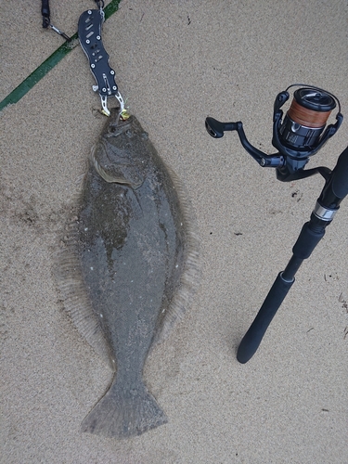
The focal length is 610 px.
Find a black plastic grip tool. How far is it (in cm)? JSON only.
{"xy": [97, 56], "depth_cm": 83.9}
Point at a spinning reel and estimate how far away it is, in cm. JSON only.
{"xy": [291, 132], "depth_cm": 71.5}
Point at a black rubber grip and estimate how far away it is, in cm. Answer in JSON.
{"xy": [263, 319], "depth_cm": 82.0}
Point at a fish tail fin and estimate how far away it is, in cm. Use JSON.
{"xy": [124, 412], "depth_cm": 84.7}
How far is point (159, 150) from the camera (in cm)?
87.1
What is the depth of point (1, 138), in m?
0.832
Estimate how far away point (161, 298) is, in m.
0.839
